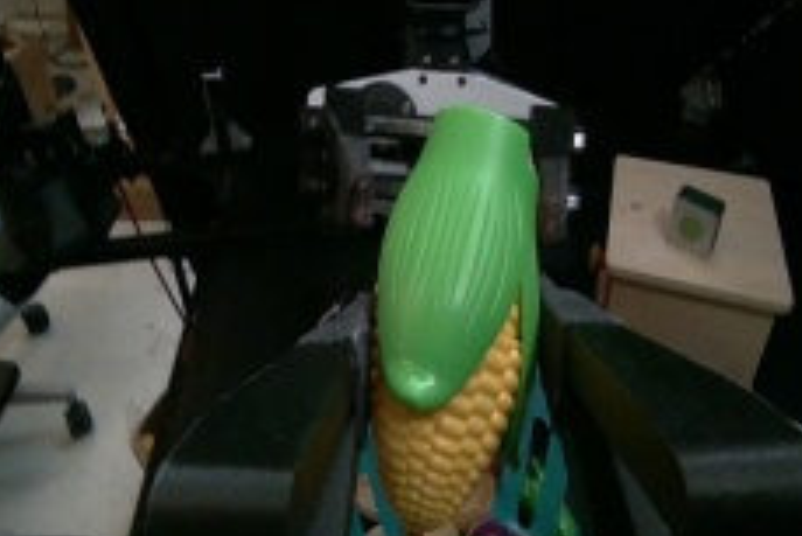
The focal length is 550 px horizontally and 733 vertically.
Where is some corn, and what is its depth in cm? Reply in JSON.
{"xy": [429, 460], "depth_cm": 11.7}
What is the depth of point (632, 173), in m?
0.54
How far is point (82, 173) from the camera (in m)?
0.67
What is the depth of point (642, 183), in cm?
53.2
